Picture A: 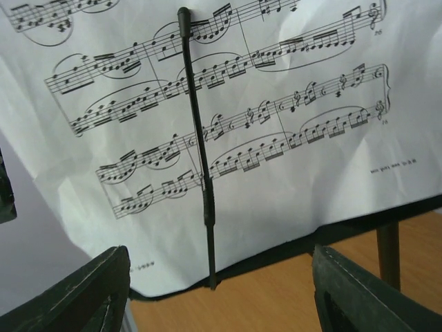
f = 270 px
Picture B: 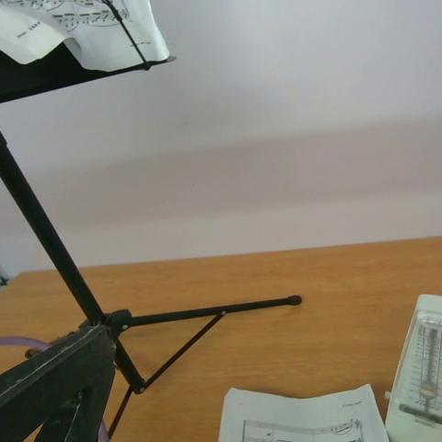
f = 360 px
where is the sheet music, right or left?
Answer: Right
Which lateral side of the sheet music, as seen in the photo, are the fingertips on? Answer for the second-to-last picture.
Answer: Left
